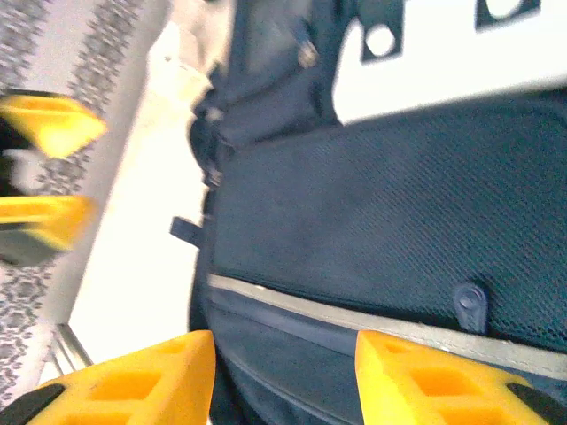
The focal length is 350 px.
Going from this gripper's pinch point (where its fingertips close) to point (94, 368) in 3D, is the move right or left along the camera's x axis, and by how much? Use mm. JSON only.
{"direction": "left", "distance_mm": 39}

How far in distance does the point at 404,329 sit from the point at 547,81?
4.90 inches

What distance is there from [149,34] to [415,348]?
80.8 cm

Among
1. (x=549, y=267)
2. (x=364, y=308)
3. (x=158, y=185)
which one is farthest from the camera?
(x=158, y=185)

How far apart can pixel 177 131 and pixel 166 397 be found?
0.518m

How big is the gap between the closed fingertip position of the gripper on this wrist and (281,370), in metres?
0.140

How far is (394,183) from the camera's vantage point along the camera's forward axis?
183 millimetres

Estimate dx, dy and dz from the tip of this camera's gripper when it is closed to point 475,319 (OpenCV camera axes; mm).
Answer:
(81, 8, 53)

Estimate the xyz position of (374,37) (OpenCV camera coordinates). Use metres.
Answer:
(0.053, -0.104, 0.201)

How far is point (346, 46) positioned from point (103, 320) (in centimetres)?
54.4

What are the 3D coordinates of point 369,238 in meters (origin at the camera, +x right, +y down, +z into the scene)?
(0.047, 0.012, 0.191)

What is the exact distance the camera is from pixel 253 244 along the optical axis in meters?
0.257

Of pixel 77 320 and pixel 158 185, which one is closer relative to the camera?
pixel 158 185

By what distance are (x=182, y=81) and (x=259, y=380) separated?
0.455 m

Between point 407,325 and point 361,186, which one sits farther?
point 361,186

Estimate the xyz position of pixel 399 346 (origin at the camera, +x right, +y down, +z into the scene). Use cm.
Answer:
(2.7, 3.0, 8.0)

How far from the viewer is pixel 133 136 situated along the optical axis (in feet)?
2.107

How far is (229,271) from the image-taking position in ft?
0.889

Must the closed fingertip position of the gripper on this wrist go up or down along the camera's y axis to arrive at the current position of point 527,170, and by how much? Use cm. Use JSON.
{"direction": "up", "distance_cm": 5.4}

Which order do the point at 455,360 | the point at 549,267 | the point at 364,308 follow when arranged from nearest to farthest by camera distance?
the point at 455,360 < the point at 549,267 < the point at 364,308

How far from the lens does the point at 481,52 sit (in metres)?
0.160

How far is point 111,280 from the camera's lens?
1.863ft

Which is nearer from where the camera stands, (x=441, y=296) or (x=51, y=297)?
(x=441, y=296)

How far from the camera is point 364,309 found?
18.9 cm

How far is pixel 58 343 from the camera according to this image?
660 millimetres

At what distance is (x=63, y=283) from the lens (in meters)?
0.681

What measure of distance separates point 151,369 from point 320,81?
0.664 feet
